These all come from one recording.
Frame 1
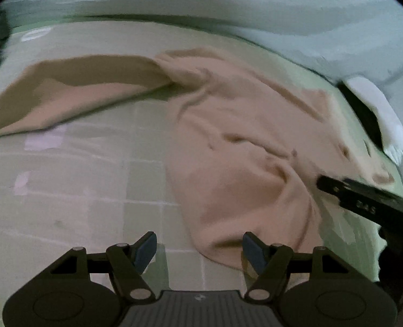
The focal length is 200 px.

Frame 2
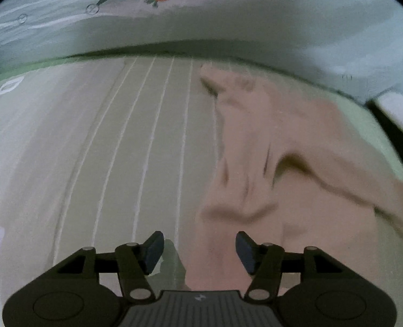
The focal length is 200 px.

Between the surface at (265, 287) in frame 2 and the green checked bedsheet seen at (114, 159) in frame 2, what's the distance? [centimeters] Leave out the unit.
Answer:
19.2
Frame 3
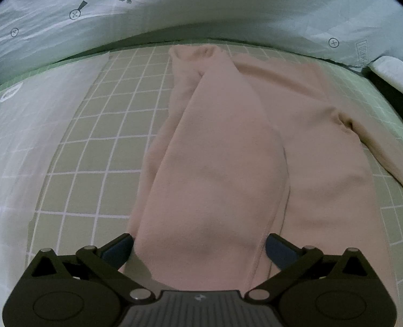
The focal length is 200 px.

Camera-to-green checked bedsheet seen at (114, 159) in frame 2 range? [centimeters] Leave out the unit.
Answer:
20.2
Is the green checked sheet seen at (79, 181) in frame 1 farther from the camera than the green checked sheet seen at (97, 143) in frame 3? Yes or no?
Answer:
No
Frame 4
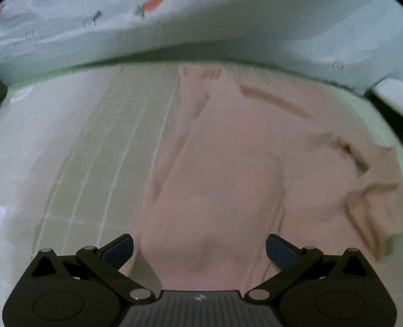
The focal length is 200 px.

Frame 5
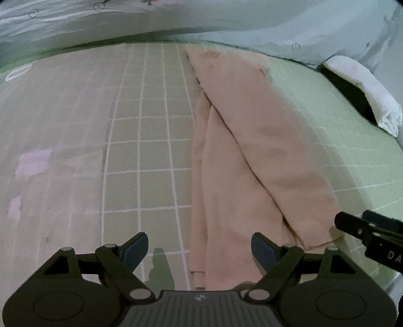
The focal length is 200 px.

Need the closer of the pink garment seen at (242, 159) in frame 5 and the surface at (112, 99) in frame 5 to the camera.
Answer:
pink garment seen at (242, 159) in frame 5
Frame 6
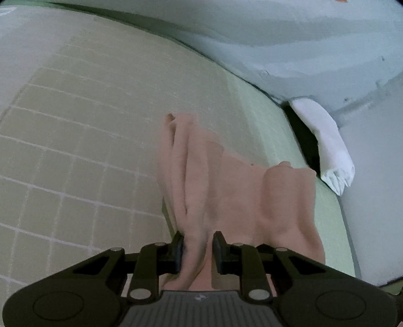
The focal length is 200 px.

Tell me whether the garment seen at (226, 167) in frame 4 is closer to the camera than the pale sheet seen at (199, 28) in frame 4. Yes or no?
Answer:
Yes
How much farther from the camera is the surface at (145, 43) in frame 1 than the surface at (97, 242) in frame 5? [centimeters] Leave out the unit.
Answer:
20.1
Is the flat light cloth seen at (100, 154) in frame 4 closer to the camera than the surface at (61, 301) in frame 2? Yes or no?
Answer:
No
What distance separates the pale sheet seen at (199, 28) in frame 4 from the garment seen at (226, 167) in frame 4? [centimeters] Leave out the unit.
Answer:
32.1
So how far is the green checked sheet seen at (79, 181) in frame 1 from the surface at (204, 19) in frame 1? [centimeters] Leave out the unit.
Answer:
49.3
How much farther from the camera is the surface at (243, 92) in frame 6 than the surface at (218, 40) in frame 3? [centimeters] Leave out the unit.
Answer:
14.6
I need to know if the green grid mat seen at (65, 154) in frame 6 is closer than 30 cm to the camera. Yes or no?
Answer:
Yes
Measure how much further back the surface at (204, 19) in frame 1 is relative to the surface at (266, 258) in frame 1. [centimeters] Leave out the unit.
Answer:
33.7
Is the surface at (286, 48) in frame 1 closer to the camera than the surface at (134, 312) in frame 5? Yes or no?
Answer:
No
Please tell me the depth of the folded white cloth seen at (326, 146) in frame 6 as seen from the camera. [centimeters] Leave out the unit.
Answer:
50.3
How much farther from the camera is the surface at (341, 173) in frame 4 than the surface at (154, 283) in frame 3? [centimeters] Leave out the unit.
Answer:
9.3
